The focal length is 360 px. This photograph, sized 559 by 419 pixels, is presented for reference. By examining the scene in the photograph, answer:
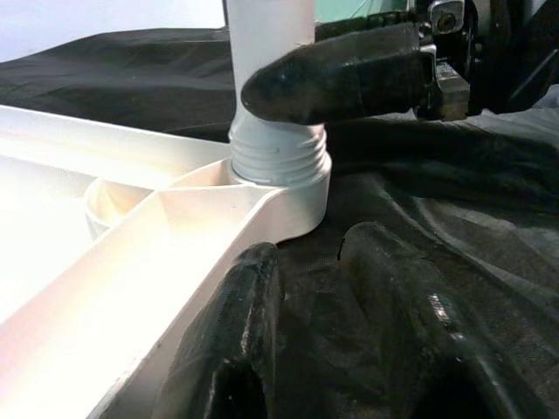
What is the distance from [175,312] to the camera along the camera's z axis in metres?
0.101

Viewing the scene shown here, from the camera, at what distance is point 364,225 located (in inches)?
3.82

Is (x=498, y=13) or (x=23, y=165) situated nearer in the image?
(x=498, y=13)

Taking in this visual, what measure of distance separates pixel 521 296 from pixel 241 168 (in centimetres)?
12.5

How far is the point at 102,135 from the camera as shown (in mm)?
204

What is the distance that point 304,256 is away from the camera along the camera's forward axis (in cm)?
16.1

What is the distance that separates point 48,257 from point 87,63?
0.321 meters

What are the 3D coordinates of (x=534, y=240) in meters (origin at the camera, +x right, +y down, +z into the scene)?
(0.116, 0.014, 0.161)

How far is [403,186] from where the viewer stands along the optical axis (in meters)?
0.195

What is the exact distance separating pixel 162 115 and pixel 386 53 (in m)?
0.198

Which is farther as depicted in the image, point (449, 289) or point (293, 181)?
point (293, 181)

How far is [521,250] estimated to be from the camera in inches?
6.13

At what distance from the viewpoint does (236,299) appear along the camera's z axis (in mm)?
68

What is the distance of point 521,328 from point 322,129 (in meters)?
0.108

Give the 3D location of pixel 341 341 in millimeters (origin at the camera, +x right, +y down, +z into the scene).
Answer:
(21, 47, 125)

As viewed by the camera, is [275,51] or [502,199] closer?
[275,51]

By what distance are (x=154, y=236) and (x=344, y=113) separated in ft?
0.313

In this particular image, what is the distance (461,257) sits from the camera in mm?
155

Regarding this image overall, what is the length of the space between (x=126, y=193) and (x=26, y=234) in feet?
0.181

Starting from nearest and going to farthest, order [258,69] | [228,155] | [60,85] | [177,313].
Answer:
[177,313]
[258,69]
[228,155]
[60,85]

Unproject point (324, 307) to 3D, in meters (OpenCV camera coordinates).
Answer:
(0.016, 0.038, 0.137)

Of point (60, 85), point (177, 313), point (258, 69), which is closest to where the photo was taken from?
point (177, 313)

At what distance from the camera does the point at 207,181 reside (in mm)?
164
